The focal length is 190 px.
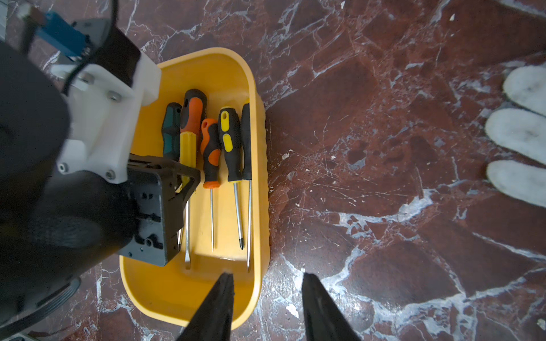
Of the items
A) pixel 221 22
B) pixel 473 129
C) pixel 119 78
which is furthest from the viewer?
pixel 221 22

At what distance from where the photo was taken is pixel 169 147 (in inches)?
9.58

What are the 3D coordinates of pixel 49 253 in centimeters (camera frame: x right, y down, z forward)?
(-10.2, 3.6, 8.9)

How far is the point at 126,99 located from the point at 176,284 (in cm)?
19.9

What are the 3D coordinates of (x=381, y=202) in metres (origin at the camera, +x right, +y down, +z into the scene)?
(0.114, 0.029, 0.190)

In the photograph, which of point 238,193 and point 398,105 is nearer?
point 398,105

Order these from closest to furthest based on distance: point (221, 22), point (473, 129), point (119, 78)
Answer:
point (119, 78), point (473, 129), point (221, 22)

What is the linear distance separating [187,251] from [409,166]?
0.892 ft

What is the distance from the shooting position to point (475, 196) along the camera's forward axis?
6.59 inches

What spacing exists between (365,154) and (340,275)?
4.71 inches

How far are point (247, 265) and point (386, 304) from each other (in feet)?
0.475

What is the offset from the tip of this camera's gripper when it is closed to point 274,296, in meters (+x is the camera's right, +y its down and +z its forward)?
(0.008, 0.083, 0.123)

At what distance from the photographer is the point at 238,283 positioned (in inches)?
8.57

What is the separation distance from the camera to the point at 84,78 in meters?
0.119

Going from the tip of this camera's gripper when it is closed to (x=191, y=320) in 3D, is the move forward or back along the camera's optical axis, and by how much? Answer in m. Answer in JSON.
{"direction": "back", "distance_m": 0.029}

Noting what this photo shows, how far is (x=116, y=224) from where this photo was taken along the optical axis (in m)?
0.121

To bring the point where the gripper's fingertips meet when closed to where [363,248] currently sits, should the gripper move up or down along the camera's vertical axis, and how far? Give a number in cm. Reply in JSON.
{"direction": "down", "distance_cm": 2.2}

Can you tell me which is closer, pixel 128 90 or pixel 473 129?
pixel 128 90

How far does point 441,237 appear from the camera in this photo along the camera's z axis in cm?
17.3

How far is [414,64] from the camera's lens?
18.8cm

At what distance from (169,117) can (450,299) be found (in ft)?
1.116

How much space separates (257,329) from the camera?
0.222 m

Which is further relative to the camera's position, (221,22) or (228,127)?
(221,22)

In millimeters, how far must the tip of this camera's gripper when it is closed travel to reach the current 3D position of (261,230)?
74

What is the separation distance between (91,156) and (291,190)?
6.84 inches

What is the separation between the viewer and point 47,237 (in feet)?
0.294

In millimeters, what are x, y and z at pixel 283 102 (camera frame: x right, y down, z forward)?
(19, -77, 229)
